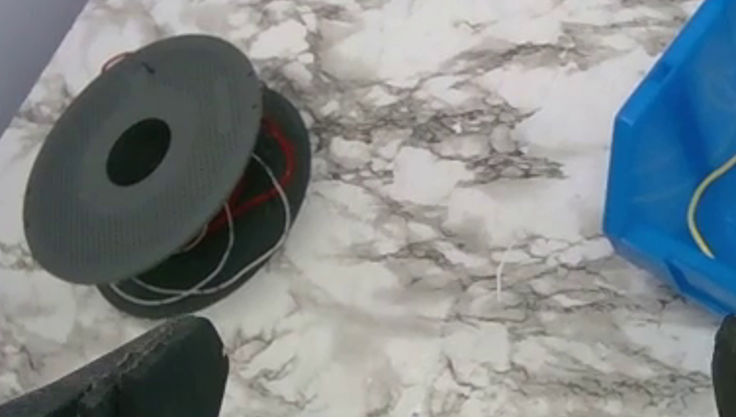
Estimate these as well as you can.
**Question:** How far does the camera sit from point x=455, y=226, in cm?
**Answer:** 53.9 centimetres.

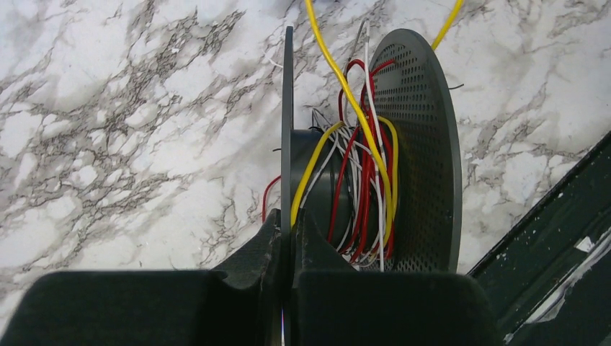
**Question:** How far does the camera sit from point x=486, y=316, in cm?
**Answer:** 3.2 centimetres.

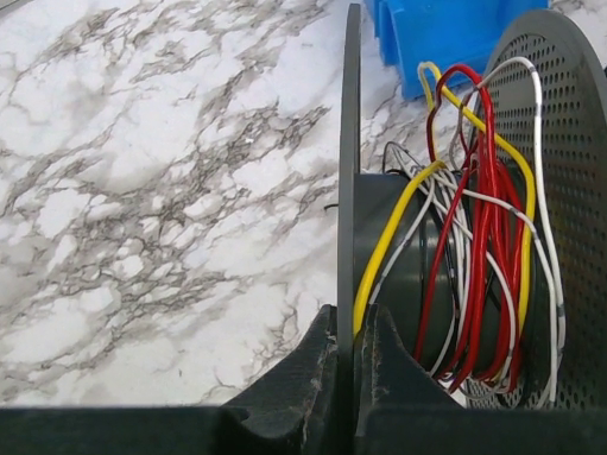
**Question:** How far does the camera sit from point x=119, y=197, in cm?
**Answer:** 55.8 centimetres.

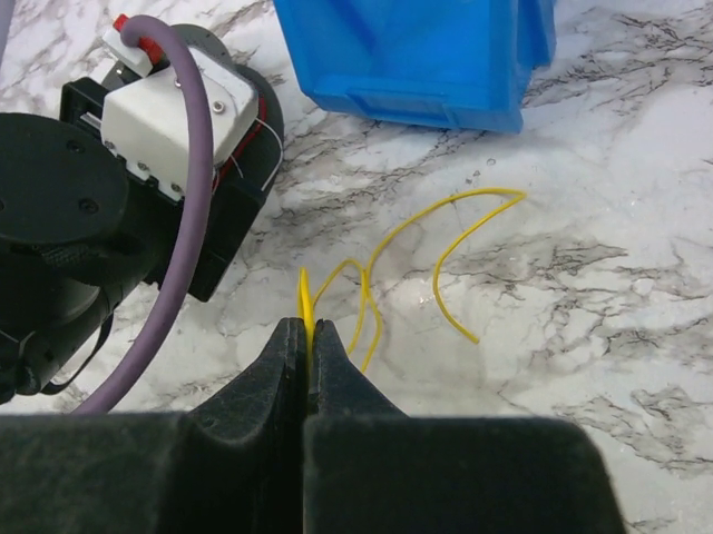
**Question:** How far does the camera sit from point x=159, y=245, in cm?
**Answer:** 25.0 centimetres.

